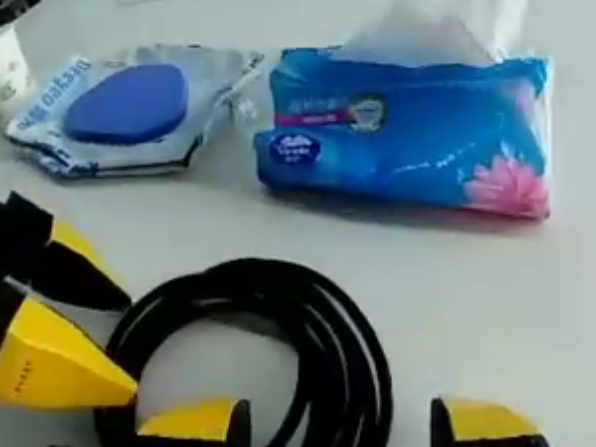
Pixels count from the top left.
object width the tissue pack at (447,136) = 6 cm
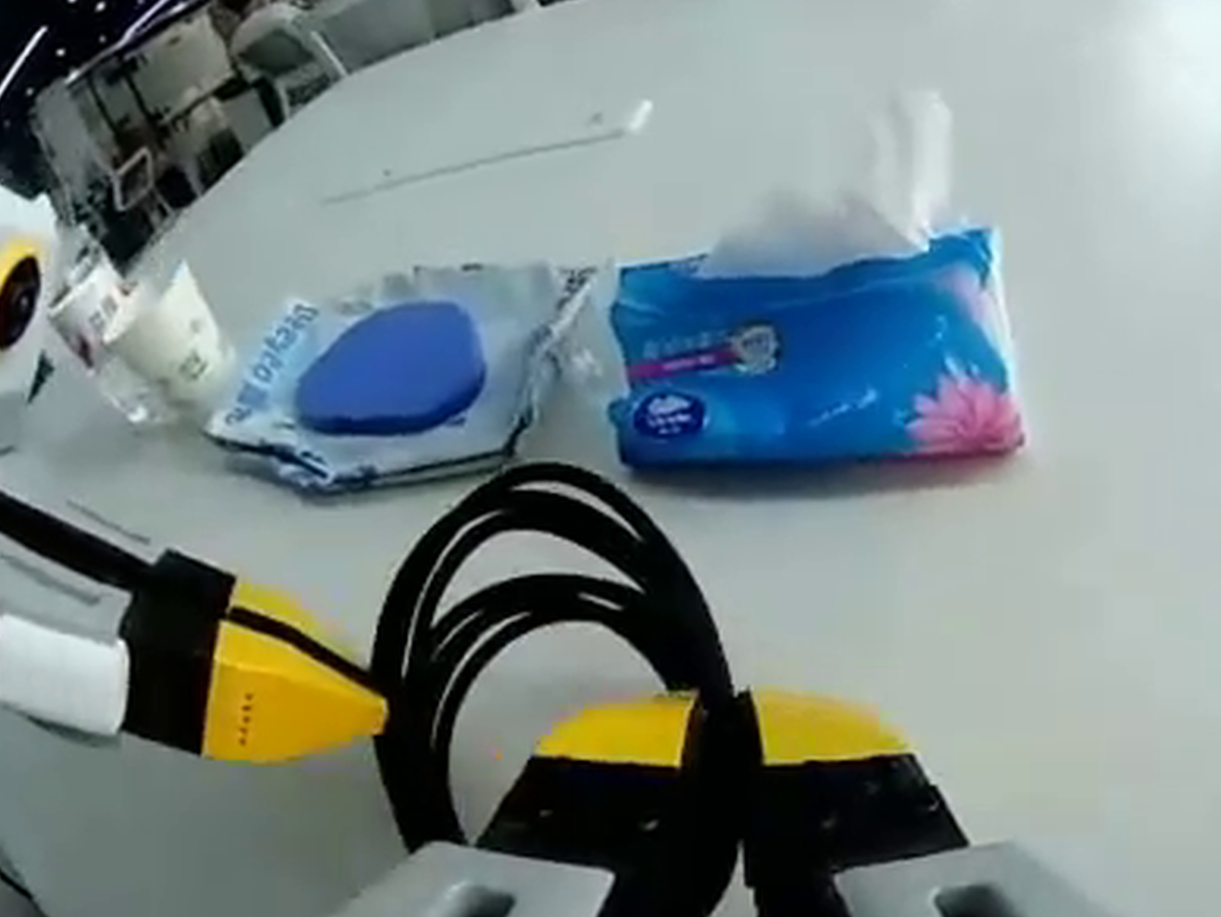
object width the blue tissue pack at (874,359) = 6 cm
